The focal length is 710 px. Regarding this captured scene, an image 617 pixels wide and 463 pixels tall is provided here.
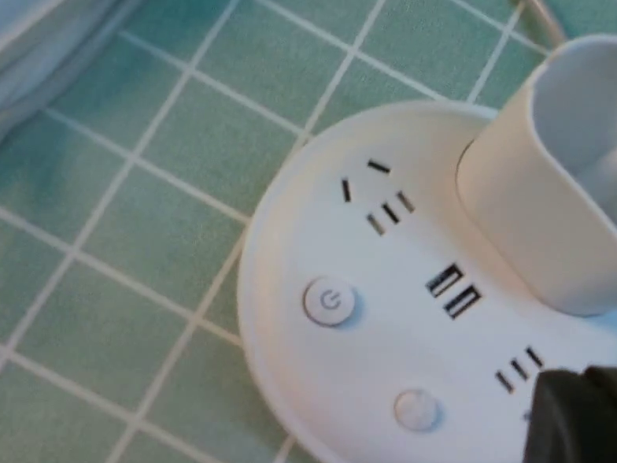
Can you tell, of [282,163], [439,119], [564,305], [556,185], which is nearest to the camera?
[556,185]

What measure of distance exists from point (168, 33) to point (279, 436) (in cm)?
14.7

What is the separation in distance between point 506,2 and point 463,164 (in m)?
0.09

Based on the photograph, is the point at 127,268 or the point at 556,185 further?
the point at 127,268

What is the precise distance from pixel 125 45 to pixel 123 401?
4.88 inches

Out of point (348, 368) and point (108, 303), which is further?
point (108, 303)

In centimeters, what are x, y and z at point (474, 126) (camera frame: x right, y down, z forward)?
(5.4, -3.4, 23.4)

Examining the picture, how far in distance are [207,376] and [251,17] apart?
130mm

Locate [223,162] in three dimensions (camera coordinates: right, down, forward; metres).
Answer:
(-0.030, -0.024, 0.251)

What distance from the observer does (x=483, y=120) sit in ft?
0.78

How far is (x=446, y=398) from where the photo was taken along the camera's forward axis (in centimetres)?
21.3

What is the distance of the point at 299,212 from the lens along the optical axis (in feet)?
0.72

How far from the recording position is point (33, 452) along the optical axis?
226mm

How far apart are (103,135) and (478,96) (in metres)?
0.14

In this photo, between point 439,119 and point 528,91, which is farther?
point 439,119

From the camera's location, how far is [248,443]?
0.23 m

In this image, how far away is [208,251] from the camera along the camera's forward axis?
0.24 meters

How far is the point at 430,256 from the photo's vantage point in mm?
221

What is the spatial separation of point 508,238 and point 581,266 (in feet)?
0.08

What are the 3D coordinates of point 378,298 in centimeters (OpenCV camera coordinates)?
(2.1, 2.0, 21.7)

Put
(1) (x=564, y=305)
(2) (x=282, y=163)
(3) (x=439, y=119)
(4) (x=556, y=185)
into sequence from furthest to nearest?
(2) (x=282, y=163), (3) (x=439, y=119), (1) (x=564, y=305), (4) (x=556, y=185)

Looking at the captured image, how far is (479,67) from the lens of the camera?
270mm

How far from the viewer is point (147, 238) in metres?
0.24
